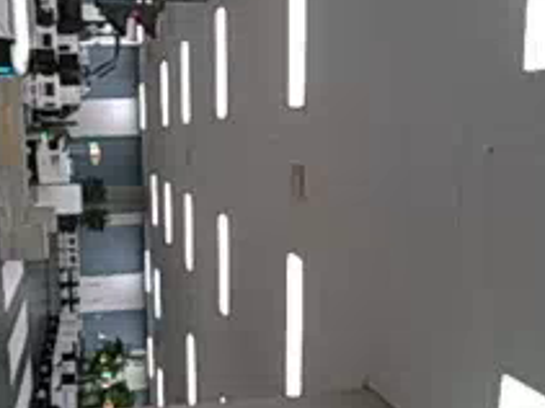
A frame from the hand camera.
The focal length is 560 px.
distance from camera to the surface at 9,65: 3.34 m
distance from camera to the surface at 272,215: 5.08 m
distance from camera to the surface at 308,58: 4.22 m
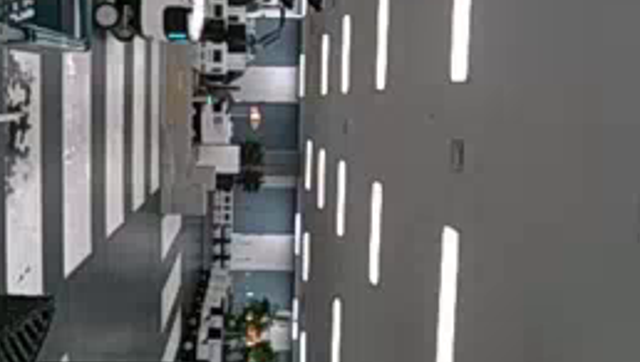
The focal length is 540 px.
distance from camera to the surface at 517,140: 3.45 m
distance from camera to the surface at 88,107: 3.34 m
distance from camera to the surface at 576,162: 2.86 m
